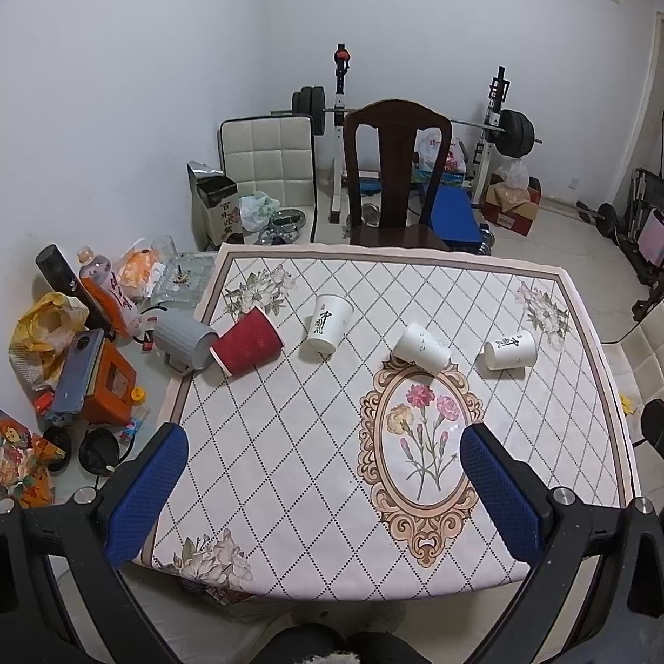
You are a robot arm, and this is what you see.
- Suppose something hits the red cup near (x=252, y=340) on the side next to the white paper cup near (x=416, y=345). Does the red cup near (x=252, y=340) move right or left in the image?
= left
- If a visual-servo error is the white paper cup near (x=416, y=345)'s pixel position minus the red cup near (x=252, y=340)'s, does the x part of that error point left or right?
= right
